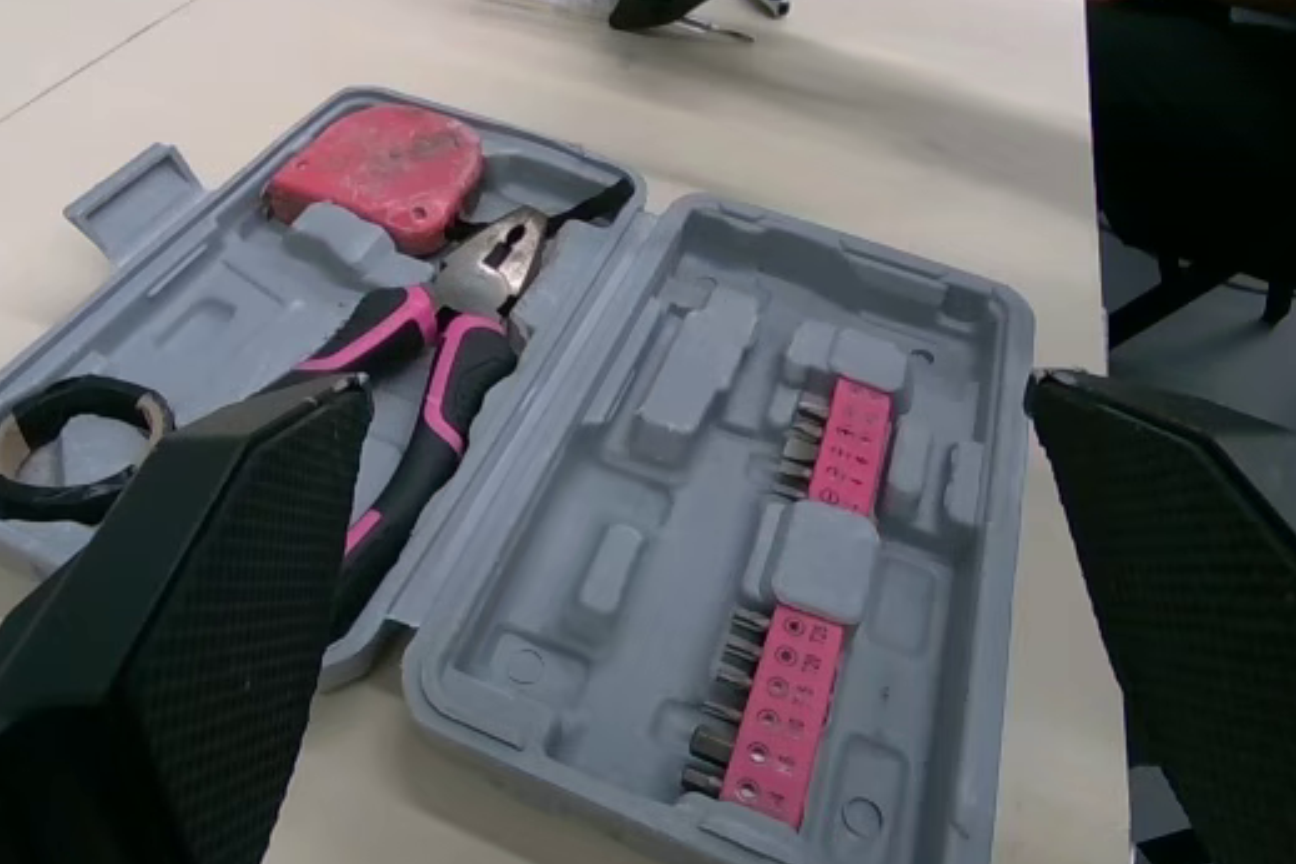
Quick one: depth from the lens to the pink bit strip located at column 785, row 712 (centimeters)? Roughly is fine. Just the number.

20

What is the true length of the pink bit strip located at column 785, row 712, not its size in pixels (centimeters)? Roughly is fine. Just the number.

4

